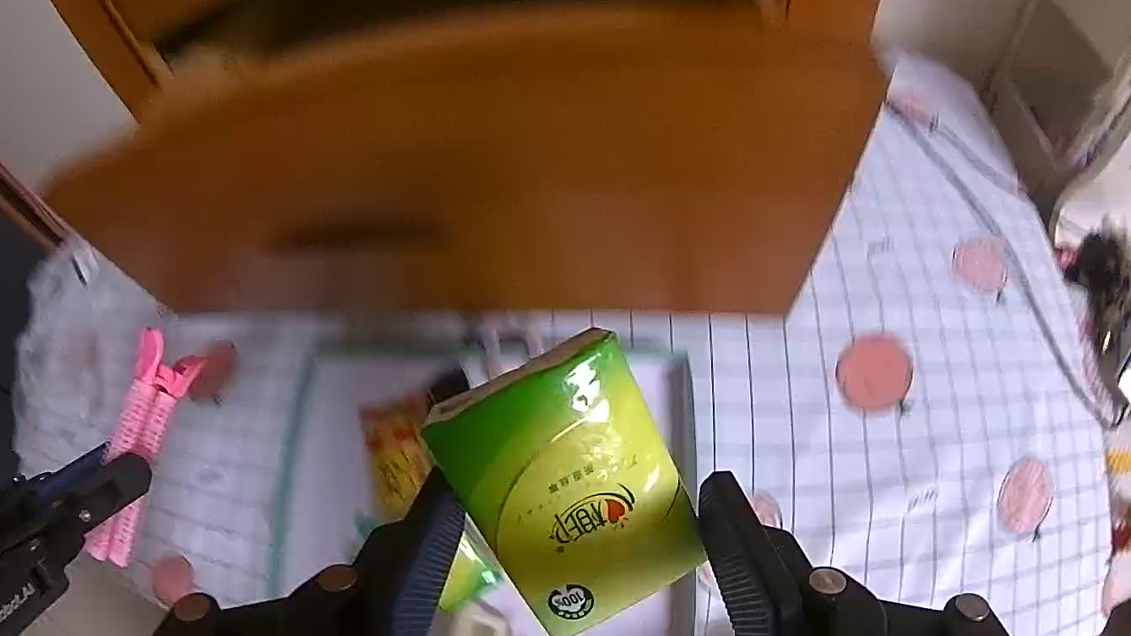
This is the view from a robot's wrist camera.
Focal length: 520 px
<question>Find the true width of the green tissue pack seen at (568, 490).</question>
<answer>0.042 m</answer>
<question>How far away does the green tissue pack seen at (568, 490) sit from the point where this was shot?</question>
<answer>0.101 m</answer>
